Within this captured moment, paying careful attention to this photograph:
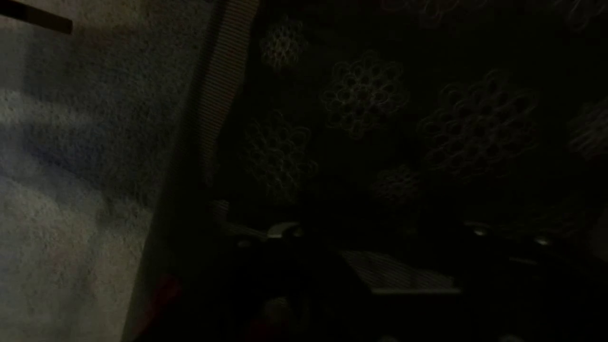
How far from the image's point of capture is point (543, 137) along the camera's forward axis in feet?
0.864

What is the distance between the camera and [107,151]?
1052mm

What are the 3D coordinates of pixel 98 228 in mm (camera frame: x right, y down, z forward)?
(-659, 177, 1107)

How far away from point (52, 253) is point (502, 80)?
4.522ft

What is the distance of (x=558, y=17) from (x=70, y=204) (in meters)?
1.290

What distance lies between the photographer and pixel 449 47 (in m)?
0.279

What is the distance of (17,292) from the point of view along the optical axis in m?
1.226

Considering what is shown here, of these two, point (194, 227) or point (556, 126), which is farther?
point (194, 227)

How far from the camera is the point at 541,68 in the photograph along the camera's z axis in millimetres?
257

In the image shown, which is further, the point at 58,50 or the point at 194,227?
the point at 58,50

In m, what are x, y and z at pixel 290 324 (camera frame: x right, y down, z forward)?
(-0.025, 0.241, 0.555)

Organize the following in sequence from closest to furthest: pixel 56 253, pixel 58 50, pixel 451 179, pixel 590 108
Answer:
pixel 590 108, pixel 451 179, pixel 58 50, pixel 56 253

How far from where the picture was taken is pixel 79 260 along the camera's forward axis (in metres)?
1.144

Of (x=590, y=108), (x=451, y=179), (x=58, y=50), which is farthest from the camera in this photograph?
(x=58, y=50)

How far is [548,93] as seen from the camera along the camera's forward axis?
0.836ft

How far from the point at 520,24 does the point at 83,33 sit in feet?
3.705

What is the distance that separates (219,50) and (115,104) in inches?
26.51

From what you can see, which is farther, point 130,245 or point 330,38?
point 130,245

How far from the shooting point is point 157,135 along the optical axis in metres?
1.008

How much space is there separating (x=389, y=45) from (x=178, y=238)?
45.2 cm

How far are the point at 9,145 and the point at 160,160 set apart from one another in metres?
0.544

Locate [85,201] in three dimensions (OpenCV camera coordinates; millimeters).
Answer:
(-696, 90, 1100)

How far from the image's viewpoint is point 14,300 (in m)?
1.236
